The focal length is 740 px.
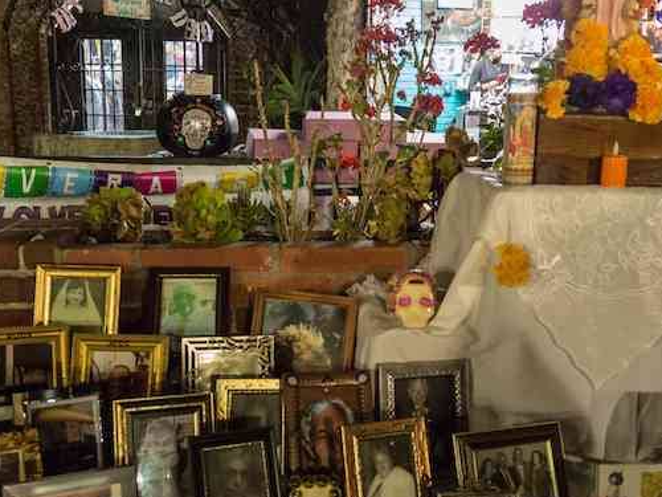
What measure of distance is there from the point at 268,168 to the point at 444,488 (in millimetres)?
1047

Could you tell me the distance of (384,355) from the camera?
190cm

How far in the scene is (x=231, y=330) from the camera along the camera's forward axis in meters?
2.11

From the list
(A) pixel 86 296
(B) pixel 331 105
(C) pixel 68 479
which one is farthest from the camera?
(B) pixel 331 105

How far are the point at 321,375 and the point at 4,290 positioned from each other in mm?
974

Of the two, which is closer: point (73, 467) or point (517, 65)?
point (73, 467)

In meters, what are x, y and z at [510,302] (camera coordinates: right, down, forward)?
(0.45, 0.14, 1.85)

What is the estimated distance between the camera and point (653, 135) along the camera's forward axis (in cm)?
179

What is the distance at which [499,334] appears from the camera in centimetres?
189

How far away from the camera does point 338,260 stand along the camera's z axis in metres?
2.14

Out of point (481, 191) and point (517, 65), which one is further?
point (517, 65)

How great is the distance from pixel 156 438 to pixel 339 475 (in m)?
0.45

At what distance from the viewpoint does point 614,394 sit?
1.79m

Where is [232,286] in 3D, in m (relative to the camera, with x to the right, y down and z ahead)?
(-0.28, 0.11, 2.14)

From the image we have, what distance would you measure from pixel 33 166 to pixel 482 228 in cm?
262

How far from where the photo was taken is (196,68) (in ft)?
27.8

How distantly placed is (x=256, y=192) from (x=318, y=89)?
3426 millimetres

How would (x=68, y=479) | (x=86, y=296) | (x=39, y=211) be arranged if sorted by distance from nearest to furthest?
1. (x=68, y=479)
2. (x=86, y=296)
3. (x=39, y=211)

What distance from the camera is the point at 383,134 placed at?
2.52 metres

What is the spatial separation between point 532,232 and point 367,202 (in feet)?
2.08

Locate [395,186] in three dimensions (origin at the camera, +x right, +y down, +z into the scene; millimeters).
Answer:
(197, -189, 2244)

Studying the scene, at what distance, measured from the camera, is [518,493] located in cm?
168

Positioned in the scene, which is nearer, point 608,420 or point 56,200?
point 608,420
